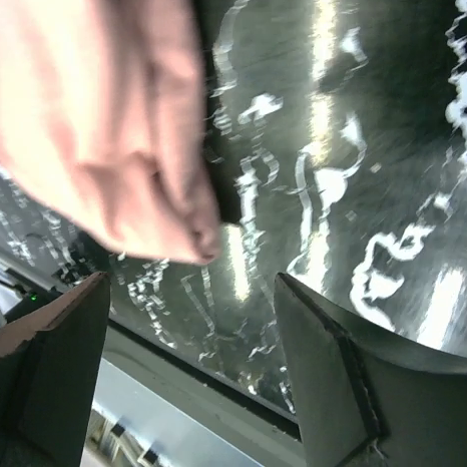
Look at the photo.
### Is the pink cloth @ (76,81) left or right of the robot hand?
left

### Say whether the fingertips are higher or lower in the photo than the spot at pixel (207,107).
lower

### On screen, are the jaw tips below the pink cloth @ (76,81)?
yes

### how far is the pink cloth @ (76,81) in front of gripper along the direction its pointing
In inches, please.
3.3 in

